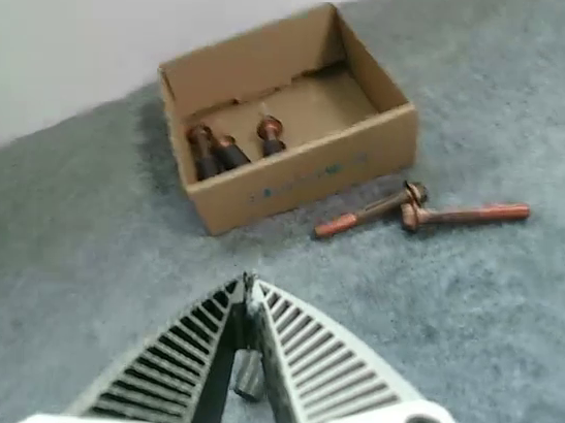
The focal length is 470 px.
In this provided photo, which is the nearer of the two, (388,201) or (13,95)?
(388,201)

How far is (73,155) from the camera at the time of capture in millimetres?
415

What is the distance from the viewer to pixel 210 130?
0.373 meters

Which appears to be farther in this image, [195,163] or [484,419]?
[195,163]

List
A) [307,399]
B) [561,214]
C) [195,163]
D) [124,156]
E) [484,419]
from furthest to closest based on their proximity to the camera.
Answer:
[124,156]
[195,163]
[561,214]
[484,419]
[307,399]

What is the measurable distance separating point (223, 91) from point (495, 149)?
219 millimetres

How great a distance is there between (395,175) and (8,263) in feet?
0.959

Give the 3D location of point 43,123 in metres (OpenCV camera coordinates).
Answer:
(-0.230, -0.085, 0.447)

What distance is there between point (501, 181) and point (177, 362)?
0.271 metres

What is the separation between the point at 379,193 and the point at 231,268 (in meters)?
0.112

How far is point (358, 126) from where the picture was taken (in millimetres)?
291

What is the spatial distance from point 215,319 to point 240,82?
31.8 cm

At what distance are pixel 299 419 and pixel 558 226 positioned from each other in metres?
0.256

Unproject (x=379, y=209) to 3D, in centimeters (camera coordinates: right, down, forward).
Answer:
(6.3, -0.1, 30.1)

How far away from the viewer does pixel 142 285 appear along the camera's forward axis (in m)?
0.312

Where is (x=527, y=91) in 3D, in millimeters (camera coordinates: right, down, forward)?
(182, -89, 352)

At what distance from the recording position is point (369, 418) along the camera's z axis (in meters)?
0.077

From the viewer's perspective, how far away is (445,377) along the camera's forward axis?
24.0 centimetres

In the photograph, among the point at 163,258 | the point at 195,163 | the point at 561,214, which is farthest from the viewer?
the point at 195,163

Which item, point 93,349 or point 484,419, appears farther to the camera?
point 93,349

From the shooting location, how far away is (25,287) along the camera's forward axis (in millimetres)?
331

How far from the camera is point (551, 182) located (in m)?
0.299

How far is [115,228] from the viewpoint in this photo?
34.8 cm
